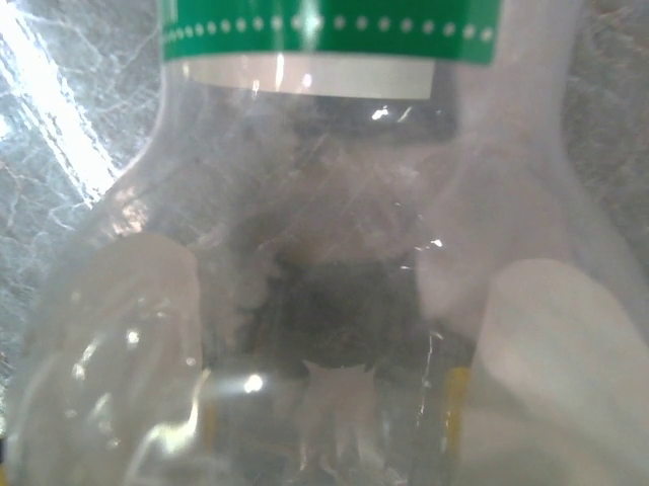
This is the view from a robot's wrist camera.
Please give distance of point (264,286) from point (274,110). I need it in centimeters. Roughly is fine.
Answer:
The distance is about 4 centimetres.
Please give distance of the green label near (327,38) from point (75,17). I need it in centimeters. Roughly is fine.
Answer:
The distance is about 4 centimetres.
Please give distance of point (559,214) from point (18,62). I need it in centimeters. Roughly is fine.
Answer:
The distance is about 11 centimetres.
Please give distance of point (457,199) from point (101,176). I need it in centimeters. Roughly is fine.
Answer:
The distance is about 7 centimetres.
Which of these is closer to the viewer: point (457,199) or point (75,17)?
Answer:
Point (75,17) is closest.
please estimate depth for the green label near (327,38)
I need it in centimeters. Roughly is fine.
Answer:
I'd say 7 centimetres.
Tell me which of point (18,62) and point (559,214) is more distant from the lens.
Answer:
Point (559,214), I'd say.
